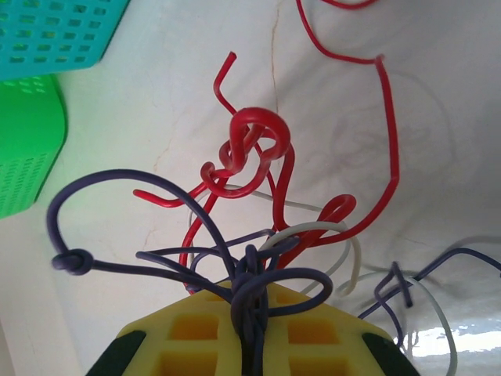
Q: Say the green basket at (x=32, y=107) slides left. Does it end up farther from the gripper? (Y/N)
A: Y
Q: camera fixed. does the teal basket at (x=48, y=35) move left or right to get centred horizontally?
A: right
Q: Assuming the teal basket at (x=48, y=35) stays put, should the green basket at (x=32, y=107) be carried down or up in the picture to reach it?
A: up
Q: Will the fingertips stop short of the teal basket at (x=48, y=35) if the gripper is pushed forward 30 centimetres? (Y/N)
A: N
